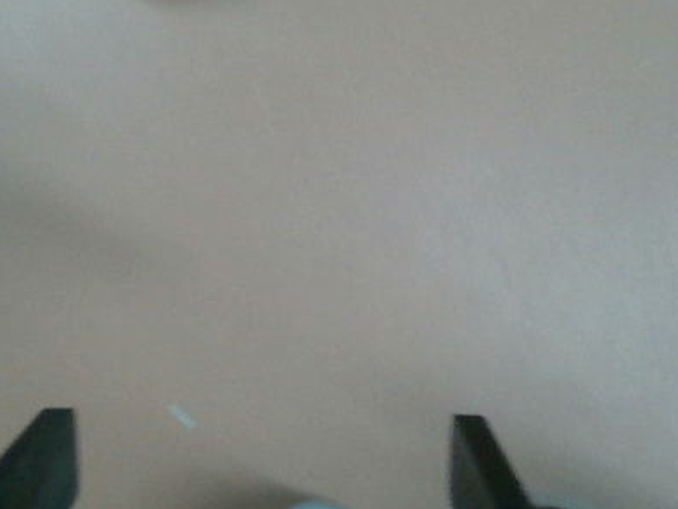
the spot at (x=282, y=49) distance from lens - 39.8 centimetres
point-to-point distance the spot at (x=116, y=241)–the spot at (x=282, y=49) - 15.4 centimetres
the spot at (x=30, y=324) observed depth - 40.1 centimetres
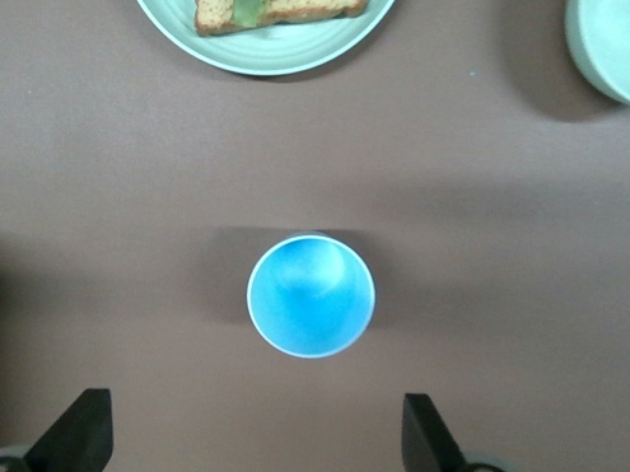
the spot at (x=504, y=118) distance from lens - 36.4 centimetres
point-to-point distance the spot at (x=592, y=31)–the spot at (x=504, y=118) - 7.7 centimetres
the spot at (x=353, y=227) observed depth - 37.5 centimetres
